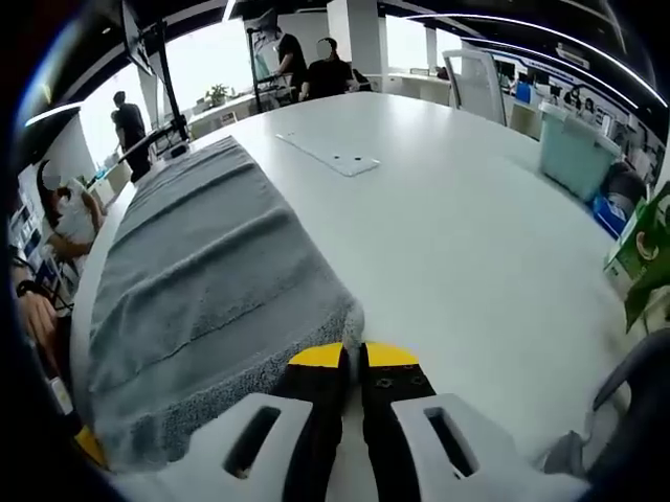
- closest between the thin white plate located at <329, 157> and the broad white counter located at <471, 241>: the broad white counter
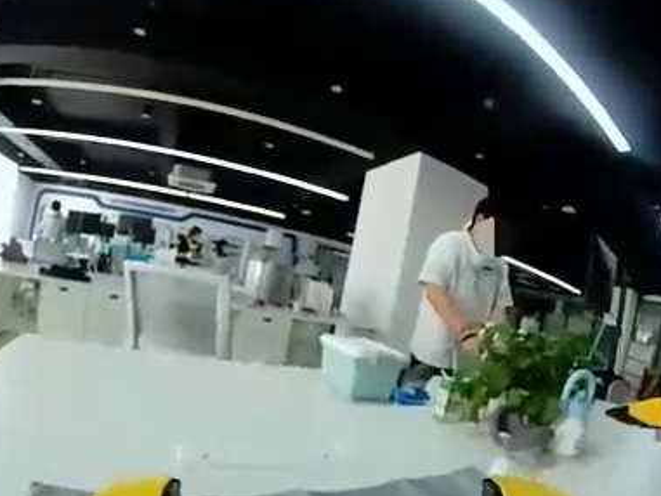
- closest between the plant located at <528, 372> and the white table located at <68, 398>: the white table
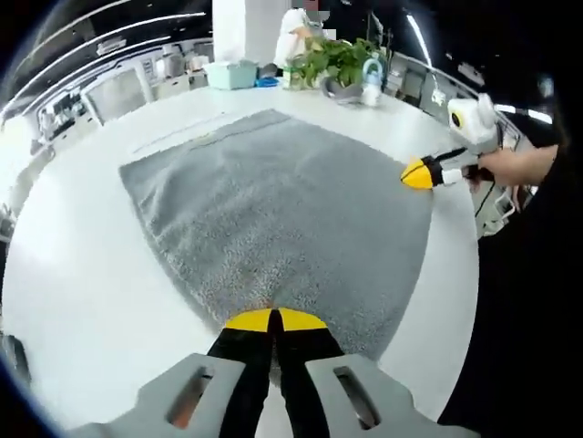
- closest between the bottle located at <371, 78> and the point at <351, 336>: the point at <351, 336>
